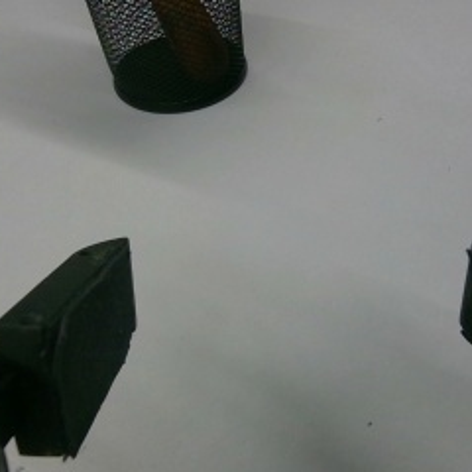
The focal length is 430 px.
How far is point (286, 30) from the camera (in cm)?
30.0
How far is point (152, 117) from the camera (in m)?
0.244
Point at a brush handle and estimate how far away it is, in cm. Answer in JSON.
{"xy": [189, 34], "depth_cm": 21.8}
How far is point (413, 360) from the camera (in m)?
0.149
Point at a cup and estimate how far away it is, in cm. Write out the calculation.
Position in the image: (170, 54)
Edge pixels: (105, 57), (244, 57)
Apparent size = 244 - 105 = 139 px
True size: about 7.8 cm
Distance from the camera = focal length * true size / apparent size = 430 * 7.8 / 139 = 24.1 cm
